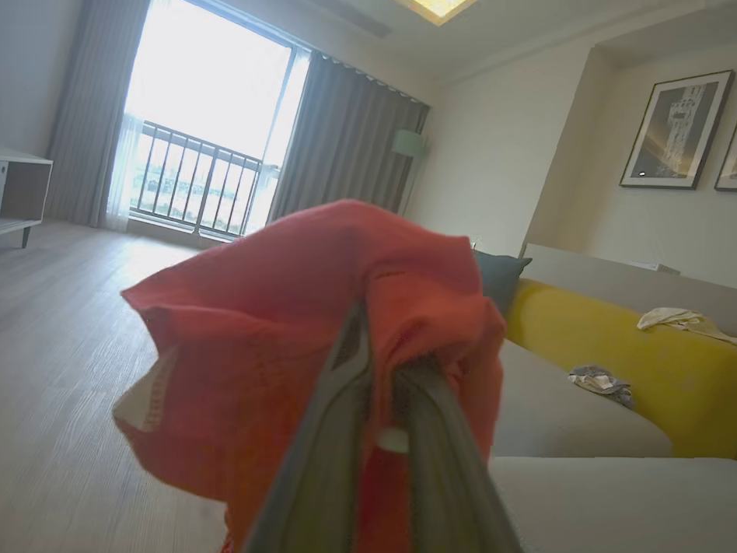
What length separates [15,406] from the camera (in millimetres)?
954

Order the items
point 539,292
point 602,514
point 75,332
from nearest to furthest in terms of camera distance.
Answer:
point 602,514, point 75,332, point 539,292

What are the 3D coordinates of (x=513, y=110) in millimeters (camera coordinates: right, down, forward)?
(1048, -1205, 2668)

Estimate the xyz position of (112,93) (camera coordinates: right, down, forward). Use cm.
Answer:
(-189.3, -135.0, 283.0)

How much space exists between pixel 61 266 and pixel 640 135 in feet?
10.449

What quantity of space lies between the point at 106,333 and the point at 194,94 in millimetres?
2532

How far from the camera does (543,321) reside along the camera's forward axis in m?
1.681

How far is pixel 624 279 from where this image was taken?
1.649 m

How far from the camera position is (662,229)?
1.823 m

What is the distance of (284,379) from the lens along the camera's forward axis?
0.111 meters

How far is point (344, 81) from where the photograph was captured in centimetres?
349.9

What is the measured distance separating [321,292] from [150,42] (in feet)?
12.349

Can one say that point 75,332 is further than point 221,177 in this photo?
No

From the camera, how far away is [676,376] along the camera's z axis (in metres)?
1.176

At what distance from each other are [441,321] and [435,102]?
4.124 meters

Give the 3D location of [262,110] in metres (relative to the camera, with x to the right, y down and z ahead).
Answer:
(-0.962, -1.506, 3.455)

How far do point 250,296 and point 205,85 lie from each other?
3.778 metres

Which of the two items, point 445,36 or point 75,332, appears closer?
point 75,332

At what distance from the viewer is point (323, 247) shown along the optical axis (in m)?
0.113

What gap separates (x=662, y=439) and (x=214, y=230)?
345.2 cm

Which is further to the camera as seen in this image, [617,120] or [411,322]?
[617,120]

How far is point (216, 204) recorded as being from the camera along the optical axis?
137.19 inches

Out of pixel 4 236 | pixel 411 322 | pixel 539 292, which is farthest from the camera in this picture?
pixel 4 236
